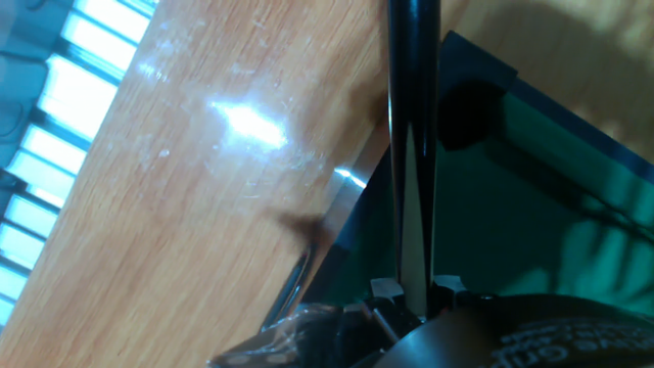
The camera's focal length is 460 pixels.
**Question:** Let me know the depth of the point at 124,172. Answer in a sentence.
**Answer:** The image puts the point at 124,172 at a depth of 28.9 cm.

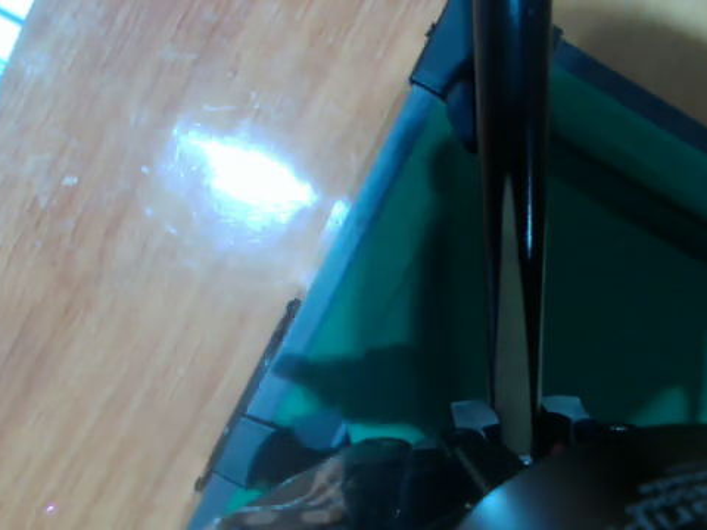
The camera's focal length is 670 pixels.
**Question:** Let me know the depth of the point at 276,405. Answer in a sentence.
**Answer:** The image puts the point at 276,405 at a depth of 23.8 cm.

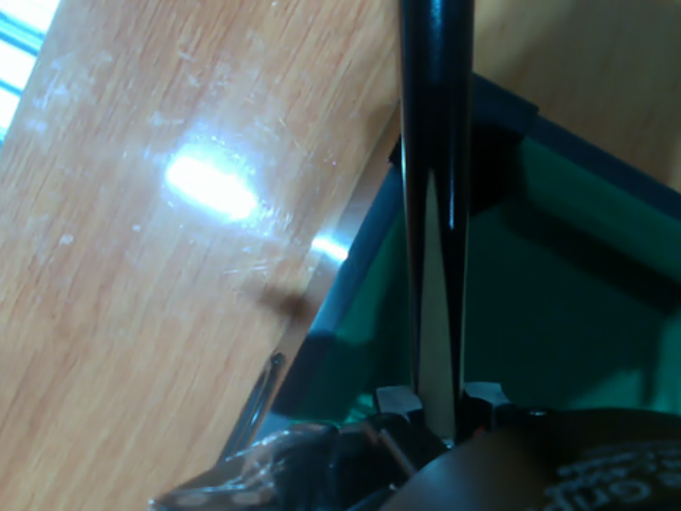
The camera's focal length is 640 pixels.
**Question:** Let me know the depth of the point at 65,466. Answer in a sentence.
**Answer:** The image puts the point at 65,466 at a depth of 30.4 cm.

